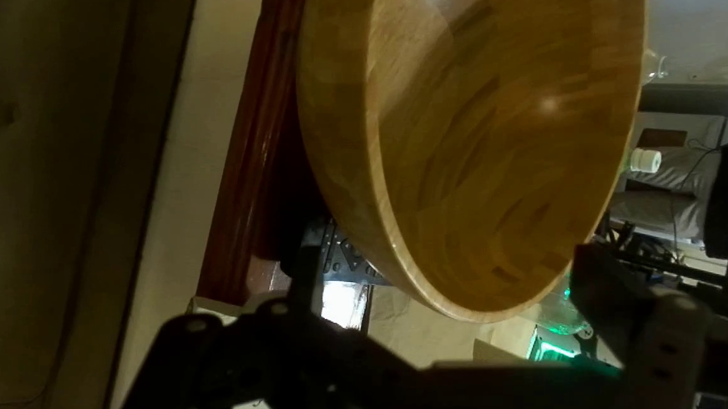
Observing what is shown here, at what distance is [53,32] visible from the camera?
1.718 ft

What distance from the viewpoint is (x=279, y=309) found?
0.11 metres

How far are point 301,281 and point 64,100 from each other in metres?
0.53

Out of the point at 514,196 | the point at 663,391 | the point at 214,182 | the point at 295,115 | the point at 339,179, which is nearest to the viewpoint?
the point at 663,391

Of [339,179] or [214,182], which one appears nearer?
[339,179]

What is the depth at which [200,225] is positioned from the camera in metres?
0.57

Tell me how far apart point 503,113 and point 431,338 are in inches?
8.83

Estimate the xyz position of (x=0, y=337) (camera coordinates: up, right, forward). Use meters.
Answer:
(-0.153, -0.417, 0.534)

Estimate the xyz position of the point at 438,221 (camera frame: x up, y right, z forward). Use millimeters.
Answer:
(-13, 60, 371)

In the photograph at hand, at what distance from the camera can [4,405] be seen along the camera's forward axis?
0.53 m

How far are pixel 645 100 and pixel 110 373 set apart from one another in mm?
2240

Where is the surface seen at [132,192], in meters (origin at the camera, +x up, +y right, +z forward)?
(0.015, -0.298, 0.598)

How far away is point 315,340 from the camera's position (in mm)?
96

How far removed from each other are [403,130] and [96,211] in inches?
16.60

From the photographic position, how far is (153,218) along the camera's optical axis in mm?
622

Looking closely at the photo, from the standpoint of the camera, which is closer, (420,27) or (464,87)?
(420,27)

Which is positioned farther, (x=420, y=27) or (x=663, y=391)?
(x=420, y=27)

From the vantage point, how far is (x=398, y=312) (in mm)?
409

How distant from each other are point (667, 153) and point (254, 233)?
6.778 feet

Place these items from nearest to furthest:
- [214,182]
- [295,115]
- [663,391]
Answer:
1. [663,391]
2. [295,115]
3. [214,182]

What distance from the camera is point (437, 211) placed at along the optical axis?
0.38 m

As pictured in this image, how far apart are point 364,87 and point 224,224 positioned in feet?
0.57

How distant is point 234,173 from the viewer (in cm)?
30.5
